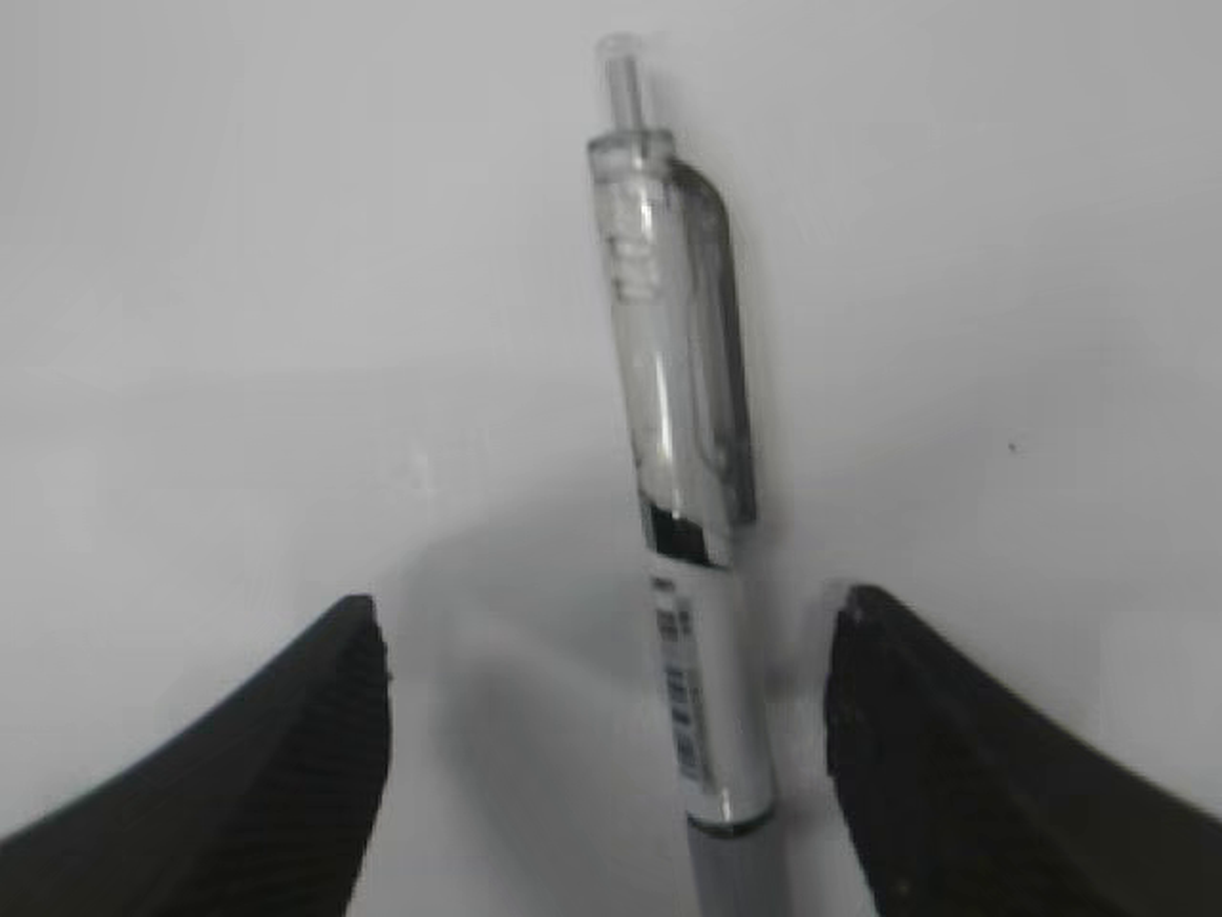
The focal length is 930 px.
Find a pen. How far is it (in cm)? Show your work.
Pixel: (659, 214)
Edge pixels: (637, 483), (751, 467)
Apparent size = √((751 − 637)² + (483 − 467)²) = 115 px
Actual size ≈ 1.4 cm
Depth = focal length × actual size / apparent size = 930 × 1.4 / 115 = 11.3 cm
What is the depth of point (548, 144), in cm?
12.0
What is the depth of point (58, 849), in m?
0.07
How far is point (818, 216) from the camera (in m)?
0.12
